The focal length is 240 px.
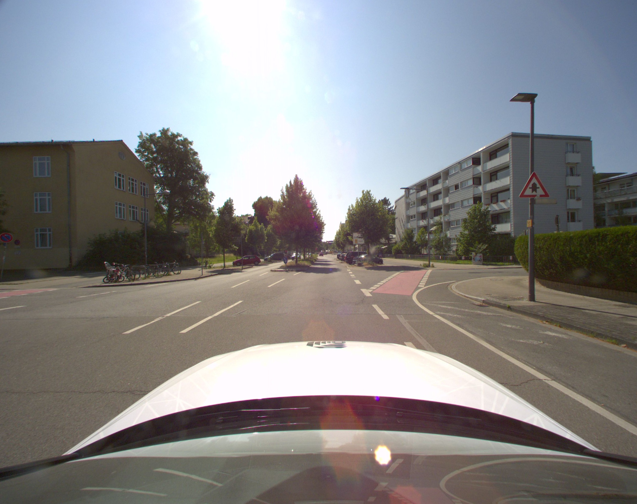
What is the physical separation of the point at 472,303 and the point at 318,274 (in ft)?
33.9

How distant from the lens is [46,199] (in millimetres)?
24056

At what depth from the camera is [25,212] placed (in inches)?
949

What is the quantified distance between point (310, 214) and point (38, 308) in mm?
19605

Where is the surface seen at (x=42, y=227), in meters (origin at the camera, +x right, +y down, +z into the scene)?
(-28.28, -2.33, 24.02)

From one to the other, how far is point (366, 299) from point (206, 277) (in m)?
14.0

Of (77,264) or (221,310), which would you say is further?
(77,264)

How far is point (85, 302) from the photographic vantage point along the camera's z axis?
819 cm

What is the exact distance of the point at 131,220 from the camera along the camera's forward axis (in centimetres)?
3114

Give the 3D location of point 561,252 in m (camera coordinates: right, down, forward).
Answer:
(7.43, 0.07, 7.42)

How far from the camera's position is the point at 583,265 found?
22.5ft

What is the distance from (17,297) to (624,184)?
77415 mm

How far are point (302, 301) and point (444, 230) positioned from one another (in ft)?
123

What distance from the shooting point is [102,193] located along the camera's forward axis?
2696cm

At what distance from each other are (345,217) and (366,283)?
50.1ft

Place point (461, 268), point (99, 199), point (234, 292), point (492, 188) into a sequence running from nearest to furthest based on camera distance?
point (234, 292) < point (461, 268) < point (99, 199) < point (492, 188)

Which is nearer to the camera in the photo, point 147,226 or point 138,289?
point 138,289

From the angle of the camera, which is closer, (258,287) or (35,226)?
(258,287)

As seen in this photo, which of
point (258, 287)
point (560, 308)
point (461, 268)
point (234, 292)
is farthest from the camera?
point (461, 268)

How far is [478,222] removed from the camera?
24.3 meters

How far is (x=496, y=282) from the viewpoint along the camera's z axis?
10.9 metres

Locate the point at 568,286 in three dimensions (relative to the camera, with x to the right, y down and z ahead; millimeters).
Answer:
(8014, 1165, 7777)

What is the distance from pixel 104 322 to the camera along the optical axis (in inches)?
208
